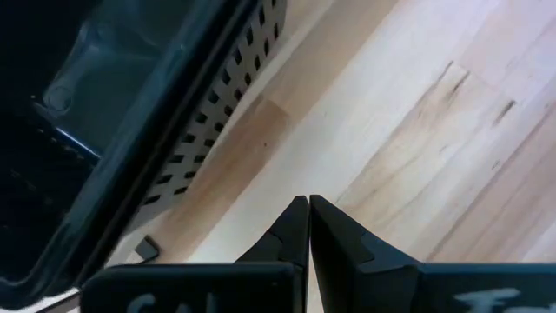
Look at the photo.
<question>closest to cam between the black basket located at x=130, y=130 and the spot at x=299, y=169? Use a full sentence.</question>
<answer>The black basket located at x=130, y=130 and the spot at x=299, y=169 differ in depth, and the closer of them is the black basket located at x=130, y=130.</answer>
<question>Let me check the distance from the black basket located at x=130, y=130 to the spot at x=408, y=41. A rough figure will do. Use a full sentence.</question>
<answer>The segment joining the black basket located at x=130, y=130 and the spot at x=408, y=41 has a length of 151 mm.</answer>
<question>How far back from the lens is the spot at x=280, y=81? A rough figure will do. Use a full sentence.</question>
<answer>The distance from the camera to the spot at x=280, y=81 is 167 mm.</answer>
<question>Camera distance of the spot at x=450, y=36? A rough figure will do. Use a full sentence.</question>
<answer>The picture puts the spot at x=450, y=36 at a depth of 155 mm.</answer>
